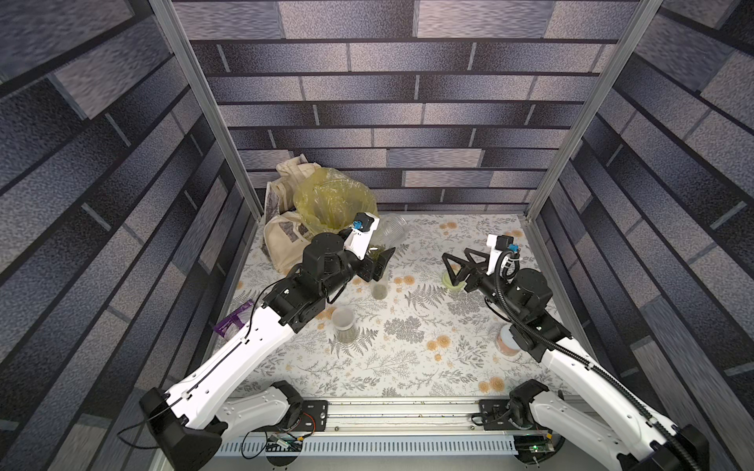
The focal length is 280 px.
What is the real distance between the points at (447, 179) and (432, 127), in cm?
24.0
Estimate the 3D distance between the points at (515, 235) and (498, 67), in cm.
62.3
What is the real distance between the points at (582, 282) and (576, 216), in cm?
22.7
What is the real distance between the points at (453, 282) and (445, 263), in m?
0.05
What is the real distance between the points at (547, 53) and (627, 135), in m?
0.32
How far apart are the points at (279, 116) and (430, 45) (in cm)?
51.4
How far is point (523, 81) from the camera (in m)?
0.87
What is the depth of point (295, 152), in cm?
105.4
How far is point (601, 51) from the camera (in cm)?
80.0
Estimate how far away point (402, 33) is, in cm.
77.9
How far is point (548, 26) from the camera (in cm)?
76.4
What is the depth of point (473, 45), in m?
0.80
